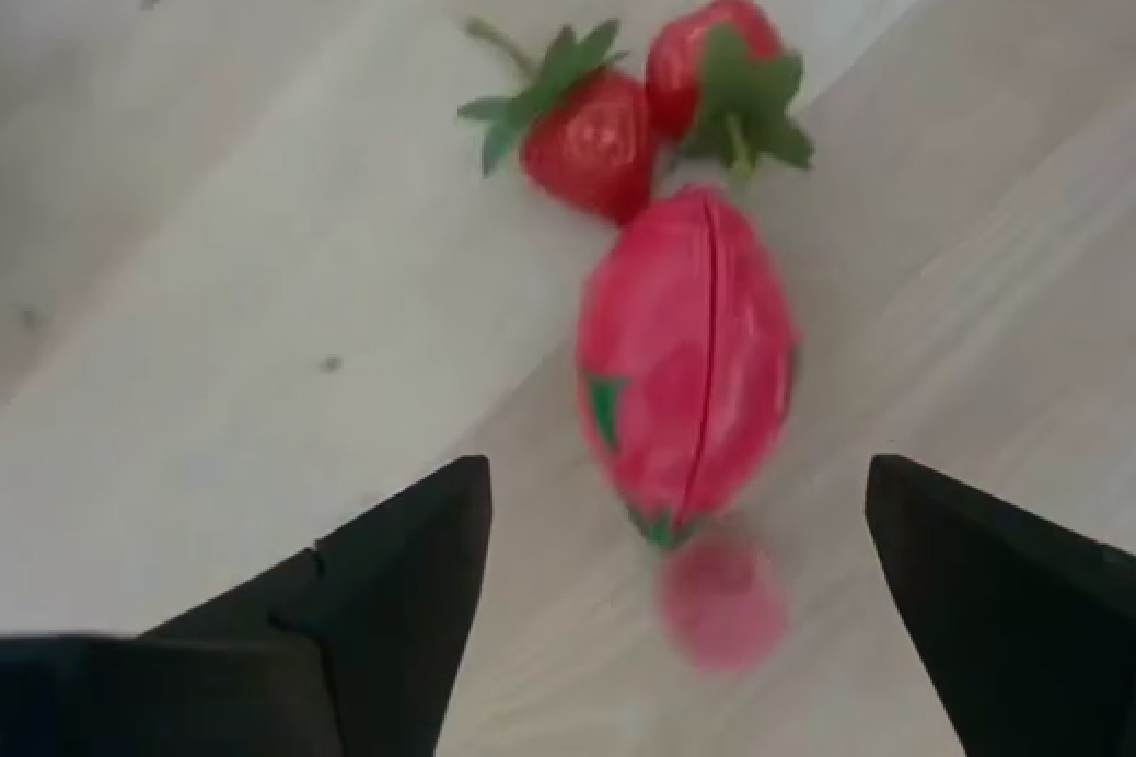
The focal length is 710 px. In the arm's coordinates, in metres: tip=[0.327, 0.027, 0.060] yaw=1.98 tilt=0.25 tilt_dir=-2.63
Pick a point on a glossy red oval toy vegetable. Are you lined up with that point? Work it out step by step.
Glossy red oval toy vegetable: pixel (686, 364)
Where the gripper would land: (677, 455)
Offset right in the image ≈ 0.001 m
Offset up in the image ≈ 0.018 m
Image right, in the arm's axes = (cos(yaw), sin(yaw)) = (cos(1.98), sin(1.98)) = (-0.398, 0.917)
Image up, in the arm's axes = (-sin(yaw), cos(yaw)) = (-0.917, -0.398)
Move = offset right × image right + offset up × image up = 0.001 × (-0.398, 0.917) + 0.018 × (-0.917, -0.398) = (-0.017, -0.006) m
Goal = tip + move = (0.327, 0.027) + (-0.017, -0.006) = (0.310, 0.021) m
Distance to move = √((-0.017)² + (-0.006)²) = 0.018 m
Lined up (within 0.02 m)? 0.018 < 0.02, so yes
